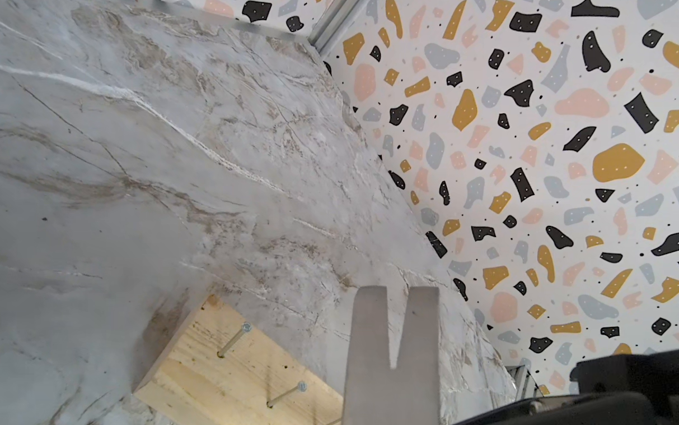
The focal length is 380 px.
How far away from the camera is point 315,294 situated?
424 millimetres

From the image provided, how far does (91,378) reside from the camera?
24.4cm

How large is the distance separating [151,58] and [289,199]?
200mm

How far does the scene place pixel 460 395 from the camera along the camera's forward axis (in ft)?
1.70

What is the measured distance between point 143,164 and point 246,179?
110mm

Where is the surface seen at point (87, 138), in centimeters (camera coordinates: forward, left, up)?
(33.5, 21.2, 5.5)

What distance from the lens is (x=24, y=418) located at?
213 millimetres

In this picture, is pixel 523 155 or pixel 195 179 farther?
pixel 523 155

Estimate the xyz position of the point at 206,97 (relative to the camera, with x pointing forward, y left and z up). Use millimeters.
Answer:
(466, 154, 120)

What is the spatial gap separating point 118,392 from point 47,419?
0.04m

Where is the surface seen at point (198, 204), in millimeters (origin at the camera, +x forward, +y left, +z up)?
(377, 137, 4)

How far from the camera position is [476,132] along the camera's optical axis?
2.257 ft

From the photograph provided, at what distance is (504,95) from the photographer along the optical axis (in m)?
0.66

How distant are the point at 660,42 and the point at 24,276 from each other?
0.77m

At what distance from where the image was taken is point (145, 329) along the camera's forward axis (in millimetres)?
283

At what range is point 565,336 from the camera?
2.203 ft

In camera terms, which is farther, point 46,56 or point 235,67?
point 235,67

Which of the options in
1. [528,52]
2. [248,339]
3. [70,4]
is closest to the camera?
[248,339]

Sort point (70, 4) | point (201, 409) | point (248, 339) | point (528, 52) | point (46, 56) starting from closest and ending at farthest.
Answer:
1. point (201, 409)
2. point (248, 339)
3. point (46, 56)
4. point (70, 4)
5. point (528, 52)

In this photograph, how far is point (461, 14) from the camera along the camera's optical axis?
66.9cm

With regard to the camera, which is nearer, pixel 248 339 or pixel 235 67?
pixel 248 339

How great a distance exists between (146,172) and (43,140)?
74mm

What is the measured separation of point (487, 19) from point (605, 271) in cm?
43.8
